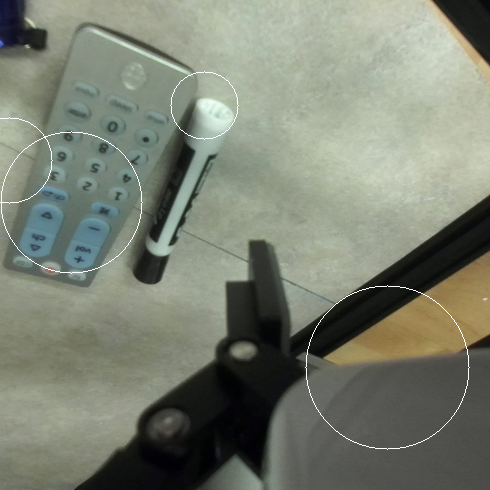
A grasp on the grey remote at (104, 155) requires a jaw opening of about 4.8 cm.
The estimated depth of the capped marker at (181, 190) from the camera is 24.3 cm.
